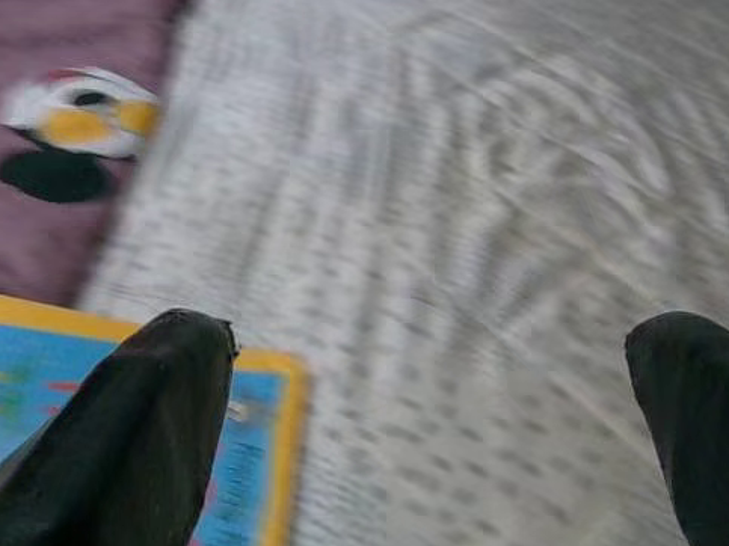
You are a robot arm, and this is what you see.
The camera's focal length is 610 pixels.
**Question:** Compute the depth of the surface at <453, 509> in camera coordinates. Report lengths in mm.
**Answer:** Maybe 258 millimetres.

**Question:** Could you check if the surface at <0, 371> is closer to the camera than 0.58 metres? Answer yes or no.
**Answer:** yes

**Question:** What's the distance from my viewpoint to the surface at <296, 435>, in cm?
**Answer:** The depth is 26.7 centimetres.

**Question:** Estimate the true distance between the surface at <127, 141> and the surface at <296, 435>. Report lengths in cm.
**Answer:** Roughly 22.6 centimetres.

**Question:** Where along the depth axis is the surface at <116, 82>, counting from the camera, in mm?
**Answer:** Depth: 421 millimetres.

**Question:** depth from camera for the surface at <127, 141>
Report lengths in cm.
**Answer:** Roughly 38.7 centimetres.

